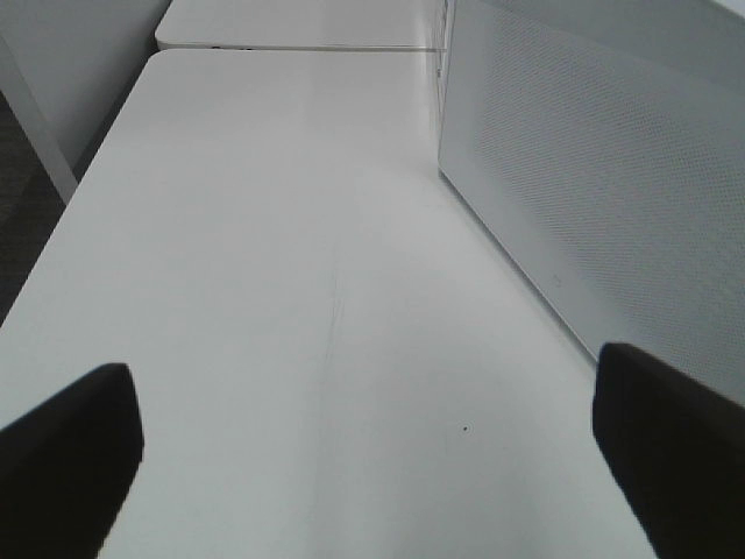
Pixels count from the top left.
The microwave at pixel column 604, row 175 appears at a camera distance of 341mm.
To line the gripper up with the microwave at pixel column 604, row 175, it needs to move 142mm to the right.
